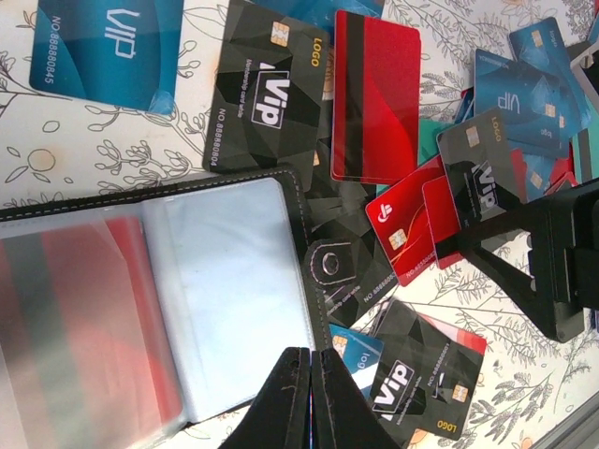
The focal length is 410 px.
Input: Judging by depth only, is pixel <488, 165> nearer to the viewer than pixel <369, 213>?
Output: no
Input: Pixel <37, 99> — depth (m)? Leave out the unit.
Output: 0.157
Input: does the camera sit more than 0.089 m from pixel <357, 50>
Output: yes
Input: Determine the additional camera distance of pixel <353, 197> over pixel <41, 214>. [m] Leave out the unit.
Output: 0.062
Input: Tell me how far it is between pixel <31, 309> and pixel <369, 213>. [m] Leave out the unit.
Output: 0.154
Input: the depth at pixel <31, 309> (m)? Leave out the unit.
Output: 0.134
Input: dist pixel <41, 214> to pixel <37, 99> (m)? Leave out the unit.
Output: 0.045
